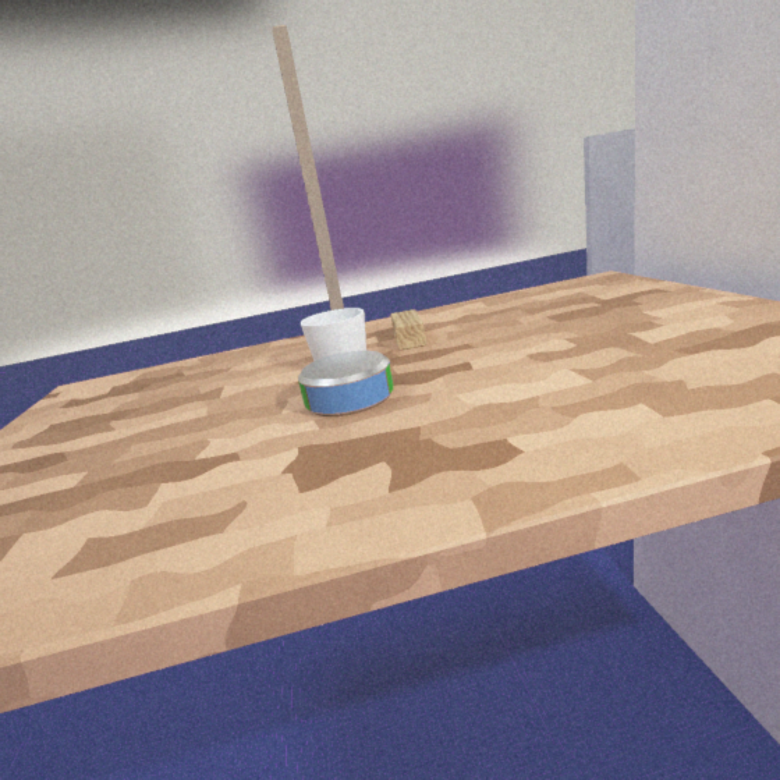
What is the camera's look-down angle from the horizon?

21 degrees

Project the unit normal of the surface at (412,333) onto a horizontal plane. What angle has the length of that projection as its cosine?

0 degrees

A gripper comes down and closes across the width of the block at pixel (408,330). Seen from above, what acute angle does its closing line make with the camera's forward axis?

86 degrees

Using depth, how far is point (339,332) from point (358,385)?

12.3 cm

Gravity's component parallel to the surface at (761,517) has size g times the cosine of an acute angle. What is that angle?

0 degrees

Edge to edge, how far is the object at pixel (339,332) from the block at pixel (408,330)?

3.6 cm

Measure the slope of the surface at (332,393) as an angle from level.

90 degrees

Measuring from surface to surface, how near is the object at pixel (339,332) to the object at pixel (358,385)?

3.8 cm

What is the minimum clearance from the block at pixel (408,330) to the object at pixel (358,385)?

9.7 cm

